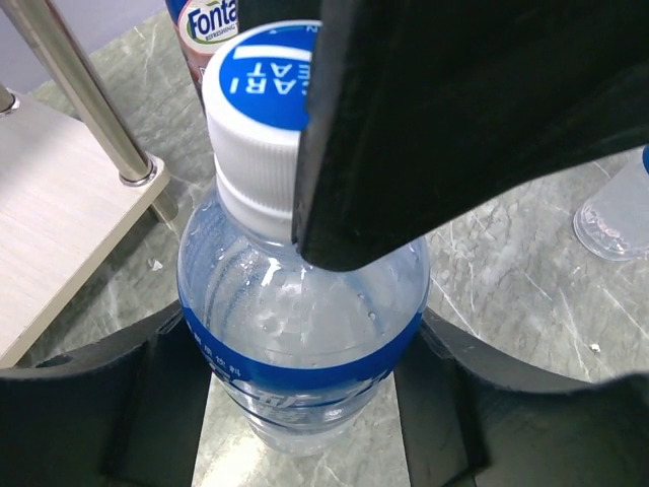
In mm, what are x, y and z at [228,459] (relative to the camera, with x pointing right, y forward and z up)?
(-69, 289, -156)

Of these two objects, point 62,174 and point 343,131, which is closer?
point 343,131

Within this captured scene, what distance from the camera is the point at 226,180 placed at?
6.0 centimetres

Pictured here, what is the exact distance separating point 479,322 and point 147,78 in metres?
0.452

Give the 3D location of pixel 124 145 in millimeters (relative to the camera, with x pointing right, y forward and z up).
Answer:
(-146, 290, 74)

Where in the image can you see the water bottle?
(305, 305)

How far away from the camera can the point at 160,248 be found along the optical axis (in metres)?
0.367

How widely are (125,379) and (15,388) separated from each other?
27mm

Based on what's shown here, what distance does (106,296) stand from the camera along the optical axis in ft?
1.133

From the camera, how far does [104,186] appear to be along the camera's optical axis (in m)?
0.320

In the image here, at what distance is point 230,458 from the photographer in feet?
0.949

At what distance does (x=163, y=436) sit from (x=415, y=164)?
0.089m

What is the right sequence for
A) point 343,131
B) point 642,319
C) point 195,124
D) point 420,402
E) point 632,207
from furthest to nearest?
point 195,124
point 642,319
point 632,207
point 420,402
point 343,131

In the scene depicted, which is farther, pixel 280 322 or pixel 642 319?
pixel 642 319

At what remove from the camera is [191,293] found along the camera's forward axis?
0.278 ft

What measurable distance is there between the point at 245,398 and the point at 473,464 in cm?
5.5

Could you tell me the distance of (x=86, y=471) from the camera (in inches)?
2.69

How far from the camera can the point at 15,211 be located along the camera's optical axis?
0.309 metres
